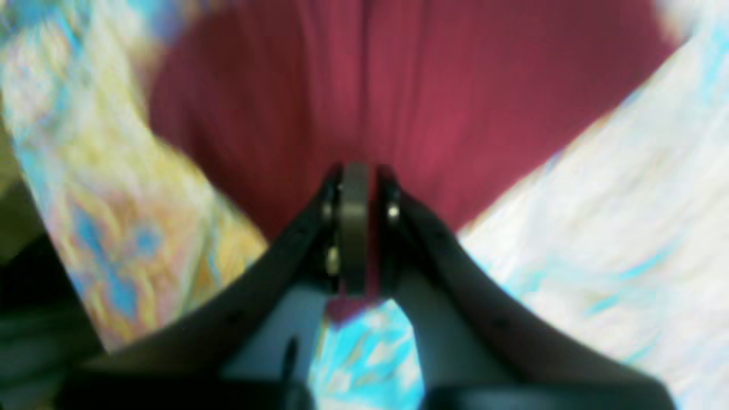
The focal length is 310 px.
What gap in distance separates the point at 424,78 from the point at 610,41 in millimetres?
116

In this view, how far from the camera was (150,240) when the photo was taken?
0.180 m

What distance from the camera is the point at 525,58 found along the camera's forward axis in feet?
0.611

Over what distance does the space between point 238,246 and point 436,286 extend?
14.3 centimetres

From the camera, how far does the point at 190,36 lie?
18.7 centimetres

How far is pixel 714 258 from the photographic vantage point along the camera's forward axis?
0.596 feet

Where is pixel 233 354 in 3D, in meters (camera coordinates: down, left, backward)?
(0.023, 0.020, -0.048)

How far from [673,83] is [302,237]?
244 millimetres

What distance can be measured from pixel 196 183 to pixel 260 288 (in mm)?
144

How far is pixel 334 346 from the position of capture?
178 mm

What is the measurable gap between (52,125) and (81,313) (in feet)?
0.564

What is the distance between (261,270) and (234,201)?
0.124m

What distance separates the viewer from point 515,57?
186 mm

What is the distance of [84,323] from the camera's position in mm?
264

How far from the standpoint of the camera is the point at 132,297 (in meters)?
0.177

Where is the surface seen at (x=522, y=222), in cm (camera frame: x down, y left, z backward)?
(1.0, -9.2, -18.2)

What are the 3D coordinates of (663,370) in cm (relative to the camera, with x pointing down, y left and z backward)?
(9.5, -17.2, -17.6)

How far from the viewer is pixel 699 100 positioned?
18.6 centimetres
